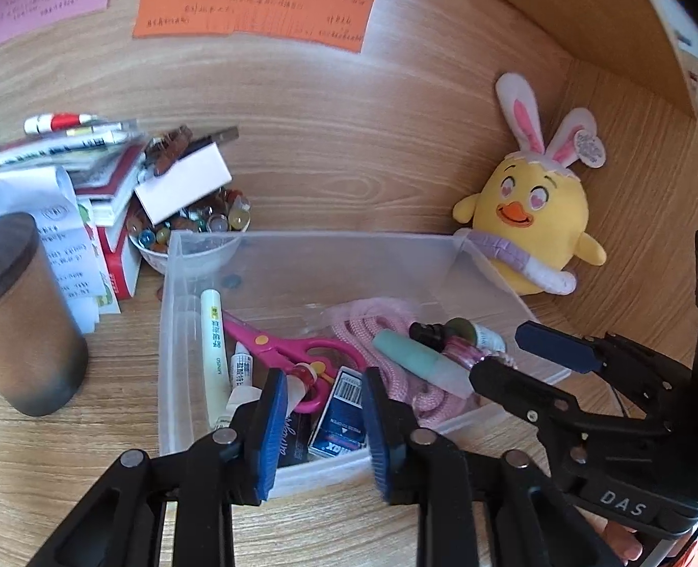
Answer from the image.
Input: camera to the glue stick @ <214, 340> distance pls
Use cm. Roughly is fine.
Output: The depth is 19 centimeters.
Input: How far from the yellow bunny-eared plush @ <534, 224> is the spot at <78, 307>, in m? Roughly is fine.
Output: Close to 0.45 meters.
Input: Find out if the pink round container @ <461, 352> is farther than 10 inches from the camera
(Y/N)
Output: N
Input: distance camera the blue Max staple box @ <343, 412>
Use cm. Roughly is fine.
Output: Maybe 16 centimeters.
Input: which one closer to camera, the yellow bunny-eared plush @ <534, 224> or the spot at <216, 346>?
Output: The spot at <216, 346>, it seems.
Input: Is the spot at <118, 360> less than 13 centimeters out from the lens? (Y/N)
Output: N
